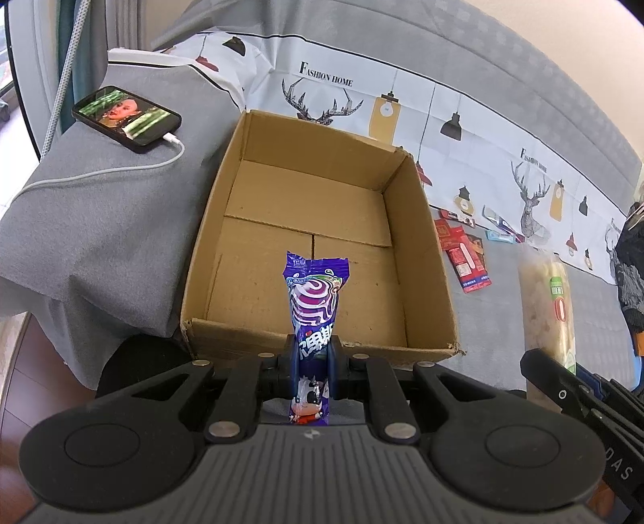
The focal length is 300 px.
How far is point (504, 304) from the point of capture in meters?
0.520

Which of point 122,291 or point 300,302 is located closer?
point 300,302

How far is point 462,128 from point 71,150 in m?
0.765

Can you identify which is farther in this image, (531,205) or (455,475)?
(531,205)

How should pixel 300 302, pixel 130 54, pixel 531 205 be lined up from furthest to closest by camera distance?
1. pixel 531 205
2. pixel 130 54
3. pixel 300 302

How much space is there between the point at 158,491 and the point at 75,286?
0.255 metres

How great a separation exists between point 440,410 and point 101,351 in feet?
1.127

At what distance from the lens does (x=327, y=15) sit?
0.492 metres

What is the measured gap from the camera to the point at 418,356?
0.941ft

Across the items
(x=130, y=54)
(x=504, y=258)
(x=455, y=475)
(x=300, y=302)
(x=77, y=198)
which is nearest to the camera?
(x=455, y=475)

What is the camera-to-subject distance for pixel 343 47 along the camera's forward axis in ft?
1.757

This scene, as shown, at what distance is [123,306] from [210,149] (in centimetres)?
24.0

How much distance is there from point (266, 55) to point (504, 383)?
0.820 metres

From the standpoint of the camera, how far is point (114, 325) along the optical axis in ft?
0.874

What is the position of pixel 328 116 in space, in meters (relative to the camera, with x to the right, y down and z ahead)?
(0.031, -0.341, 0.606)

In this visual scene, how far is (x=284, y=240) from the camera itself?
42.8cm

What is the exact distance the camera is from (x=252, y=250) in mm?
403

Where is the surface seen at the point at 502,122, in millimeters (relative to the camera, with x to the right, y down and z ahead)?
(487, -382, 596)

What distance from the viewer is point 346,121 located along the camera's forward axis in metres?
0.613

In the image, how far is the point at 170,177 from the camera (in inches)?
11.97

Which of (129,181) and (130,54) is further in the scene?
(130,54)

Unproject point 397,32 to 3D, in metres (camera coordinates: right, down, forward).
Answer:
(0.192, -0.545, 0.509)

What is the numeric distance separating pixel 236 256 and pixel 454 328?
286 millimetres
